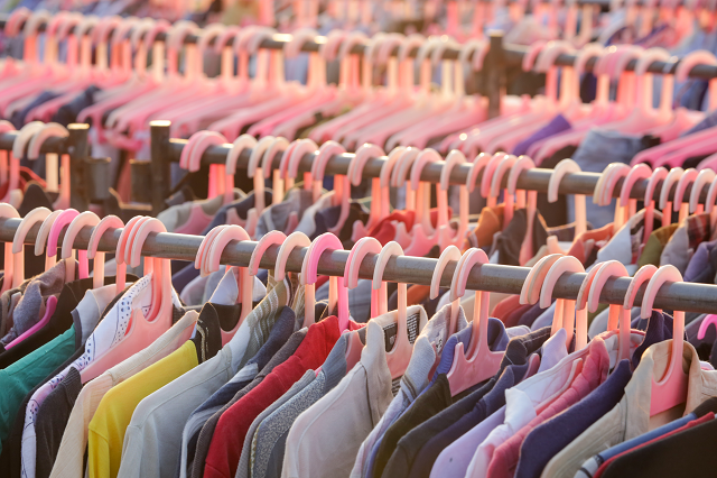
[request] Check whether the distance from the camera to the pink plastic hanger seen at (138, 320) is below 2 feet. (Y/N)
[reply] N.
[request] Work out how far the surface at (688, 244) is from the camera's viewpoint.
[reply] About 6.4 feet.
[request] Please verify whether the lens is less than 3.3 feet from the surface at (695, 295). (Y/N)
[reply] N.
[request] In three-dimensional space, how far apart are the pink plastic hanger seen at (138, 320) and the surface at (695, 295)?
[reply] About 2.3 feet.
